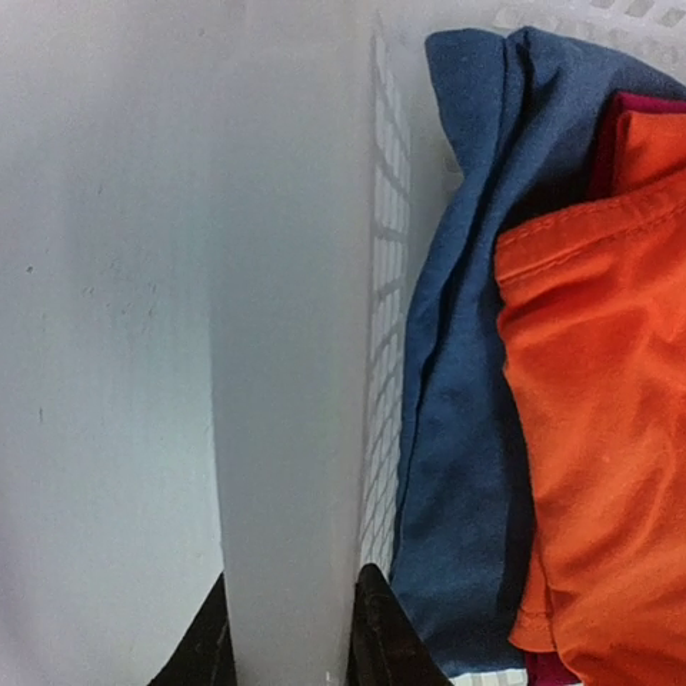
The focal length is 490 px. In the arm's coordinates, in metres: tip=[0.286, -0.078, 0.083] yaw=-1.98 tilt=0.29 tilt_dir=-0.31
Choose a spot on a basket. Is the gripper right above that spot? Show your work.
Basket: at (289, 429)
Where the gripper would land: (300, 587)
Error right in the picture ≈ 0.000 m
Error up in the picture ≈ 0.046 m
Picture right, in the arm's axes = (cos(yaw), sin(yaw)) = (cos(-1.98), sin(-1.98)) = (-0.398, -0.917)
Picture up, in the arm's axes = (-sin(yaw), cos(yaw)) = (0.917, -0.398)
Move = error right × picture right + error up × picture up = 0.000 × (-0.398, -0.917) + 0.046 × (0.917, -0.398) = (0.042, -0.018) m
Goal = tip + move = (0.286, -0.078) + (0.042, -0.018) = (0.328, -0.096) m
Length of the move = √(0.042² + (-0.018)²) = 0.046 m
Lined up (within 0.02 m)? 0.046 ≥ 0.02, so no
